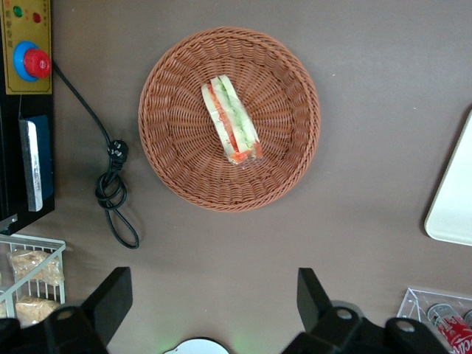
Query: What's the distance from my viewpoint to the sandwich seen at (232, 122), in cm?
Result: Looks like 41.5 cm.
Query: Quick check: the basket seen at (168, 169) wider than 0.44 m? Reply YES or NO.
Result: NO
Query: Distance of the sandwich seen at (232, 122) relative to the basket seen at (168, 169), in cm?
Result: Just about 15.7 cm.
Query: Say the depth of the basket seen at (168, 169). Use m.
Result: The depth is 0.501 m.
